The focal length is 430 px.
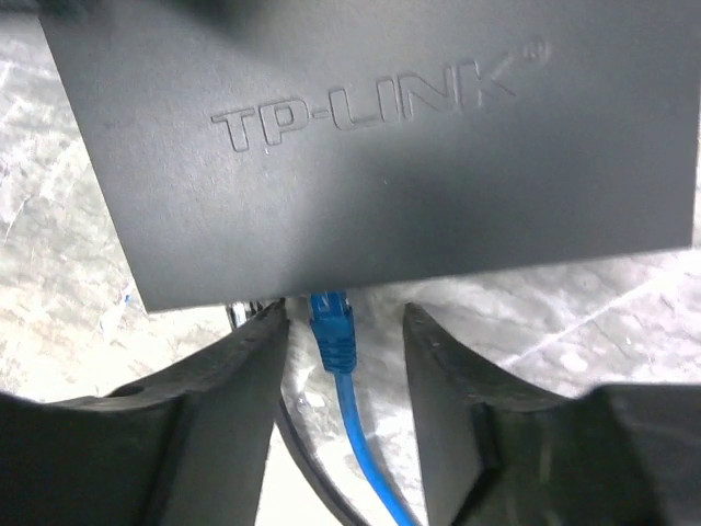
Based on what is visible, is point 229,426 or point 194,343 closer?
point 229,426

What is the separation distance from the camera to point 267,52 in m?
0.108

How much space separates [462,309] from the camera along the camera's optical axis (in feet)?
0.495

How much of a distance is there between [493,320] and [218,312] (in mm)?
102

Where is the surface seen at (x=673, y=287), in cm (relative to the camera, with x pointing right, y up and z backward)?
(10.2, -0.9, -13.8)

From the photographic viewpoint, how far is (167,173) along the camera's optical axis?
0.401ft

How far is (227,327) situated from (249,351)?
0.071 m

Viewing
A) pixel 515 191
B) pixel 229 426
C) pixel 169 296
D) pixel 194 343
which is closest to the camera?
pixel 229 426

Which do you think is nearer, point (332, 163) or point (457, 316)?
point (332, 163)

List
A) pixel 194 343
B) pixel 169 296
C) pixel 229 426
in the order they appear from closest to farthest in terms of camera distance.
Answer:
pixel 229 426 → pixel 169 296 → pixel 194 343

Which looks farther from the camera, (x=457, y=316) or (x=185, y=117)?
(x=457, y=316)

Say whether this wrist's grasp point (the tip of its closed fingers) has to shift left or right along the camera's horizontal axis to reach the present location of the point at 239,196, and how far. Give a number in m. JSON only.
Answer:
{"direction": "left", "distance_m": 0.028}

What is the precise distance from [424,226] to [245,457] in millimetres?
73

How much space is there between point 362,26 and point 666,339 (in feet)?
0.455

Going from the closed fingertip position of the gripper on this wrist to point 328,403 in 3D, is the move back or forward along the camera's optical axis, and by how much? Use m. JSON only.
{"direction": "forward", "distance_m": 0.024}

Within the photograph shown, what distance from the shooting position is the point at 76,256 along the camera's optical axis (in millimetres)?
166

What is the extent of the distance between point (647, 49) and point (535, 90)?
2.5cm

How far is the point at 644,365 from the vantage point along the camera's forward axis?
149 millimetres

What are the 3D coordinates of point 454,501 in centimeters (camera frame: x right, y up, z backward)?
(1.6, -4.0, -7.2)

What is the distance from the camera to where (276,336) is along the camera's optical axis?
0.423 ft

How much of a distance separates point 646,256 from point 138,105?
15.9 centimetres

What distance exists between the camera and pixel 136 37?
0.111 meters

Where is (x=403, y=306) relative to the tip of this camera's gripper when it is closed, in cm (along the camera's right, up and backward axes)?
(2.1, 0.2, -0.4)

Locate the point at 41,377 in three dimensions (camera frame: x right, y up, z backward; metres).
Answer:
(-0.142, -0.052, -0.191)

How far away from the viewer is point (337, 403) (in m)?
0.172

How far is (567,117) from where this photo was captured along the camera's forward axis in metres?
0.103

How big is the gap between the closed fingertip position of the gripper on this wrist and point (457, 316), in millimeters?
40
